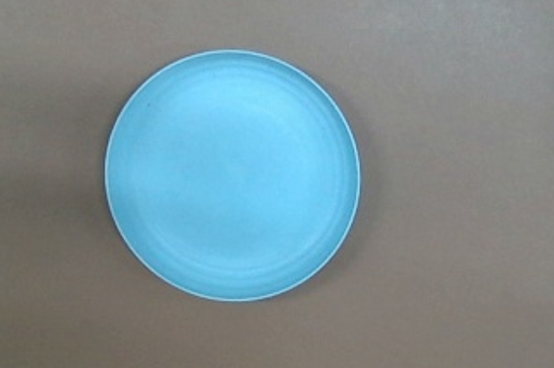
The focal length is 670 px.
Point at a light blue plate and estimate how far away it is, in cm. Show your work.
Location: (234, 181)
Endpoints: (142, 85), (322, 265)
Apparent size = √((322 − 142)² + (265 − 85)²) = 255 px
True size ≈ 20.3 cm
Distance from the camera = focal length × true size / apparent size = 670 × 20.3 / 255 = 53.3 cm
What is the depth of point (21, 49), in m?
0.525
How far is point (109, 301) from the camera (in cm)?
56.7
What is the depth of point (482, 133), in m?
0.540
